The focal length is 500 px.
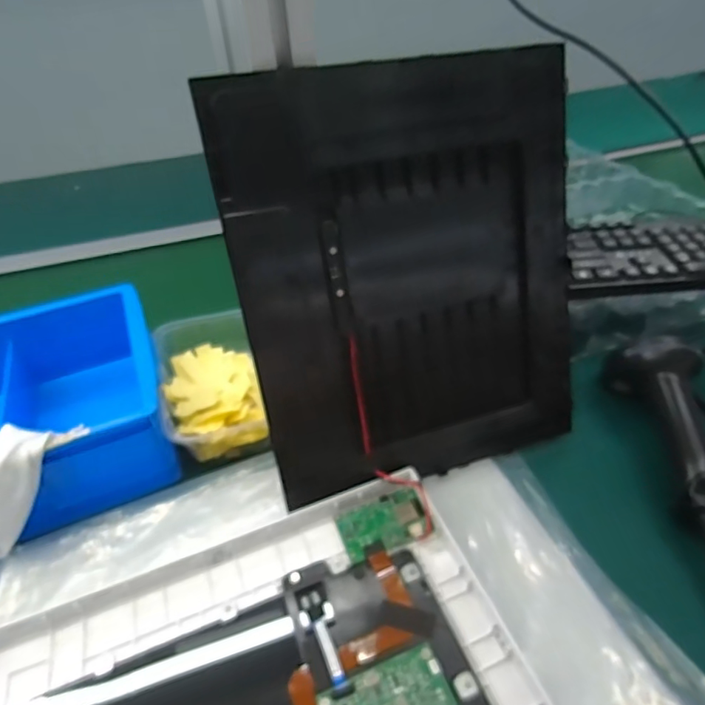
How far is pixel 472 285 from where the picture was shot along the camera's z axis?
36.1 centimetres

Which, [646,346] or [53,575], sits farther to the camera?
[646,346]

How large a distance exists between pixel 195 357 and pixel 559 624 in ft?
1.209

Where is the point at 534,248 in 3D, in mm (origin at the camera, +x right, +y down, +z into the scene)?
(133, -76, 359)

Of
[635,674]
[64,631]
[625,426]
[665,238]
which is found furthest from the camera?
[665,238]

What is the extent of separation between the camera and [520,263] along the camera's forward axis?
14.26 inches

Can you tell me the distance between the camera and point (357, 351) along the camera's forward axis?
34.6 cm

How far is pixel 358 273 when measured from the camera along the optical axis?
33.0 centimetres

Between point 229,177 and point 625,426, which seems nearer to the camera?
point 229,177

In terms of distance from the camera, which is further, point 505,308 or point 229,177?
point 505,308

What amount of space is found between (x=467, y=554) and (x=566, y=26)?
72.9cm

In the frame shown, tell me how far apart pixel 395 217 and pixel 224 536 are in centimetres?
25.9

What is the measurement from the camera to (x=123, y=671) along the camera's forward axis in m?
0.304

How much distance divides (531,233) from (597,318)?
0.212 meters

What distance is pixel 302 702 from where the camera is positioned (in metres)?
0.278

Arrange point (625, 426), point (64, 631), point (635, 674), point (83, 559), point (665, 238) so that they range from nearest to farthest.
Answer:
point (635, 674) → point (64, 631) → point (83, 559) → point (625, 426) → point (665, 238)

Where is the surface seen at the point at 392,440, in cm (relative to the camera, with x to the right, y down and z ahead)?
(3.0, 6.5, 37.4)

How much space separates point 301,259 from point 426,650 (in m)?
0.243

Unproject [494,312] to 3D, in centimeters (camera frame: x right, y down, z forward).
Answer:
(10.6, -3.1, 37.2)

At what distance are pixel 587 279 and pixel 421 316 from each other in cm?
21.0

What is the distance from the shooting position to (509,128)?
32.6 centimetres

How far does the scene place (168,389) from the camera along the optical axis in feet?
1.497

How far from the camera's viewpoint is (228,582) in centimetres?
34.0
